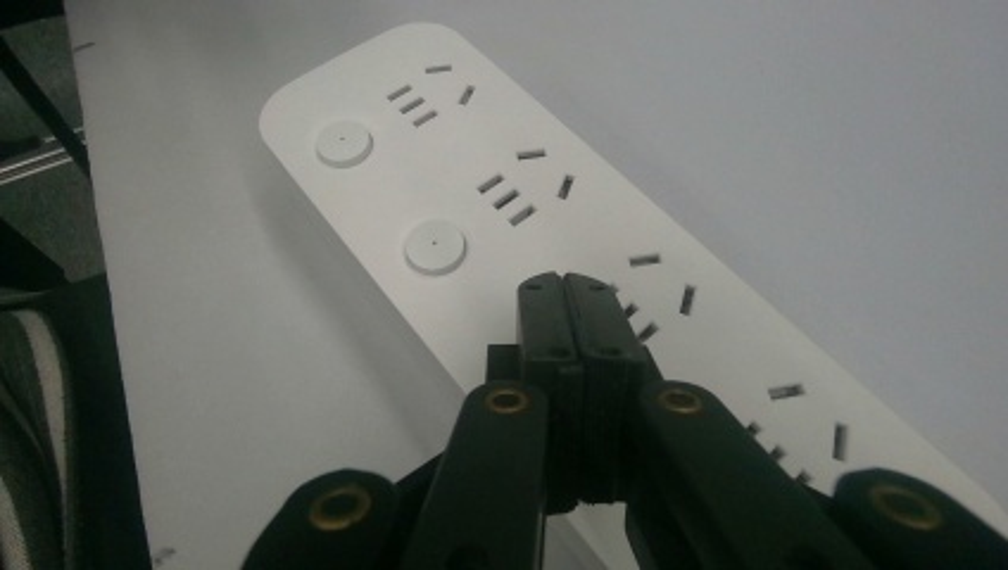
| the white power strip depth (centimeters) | 13.8 |
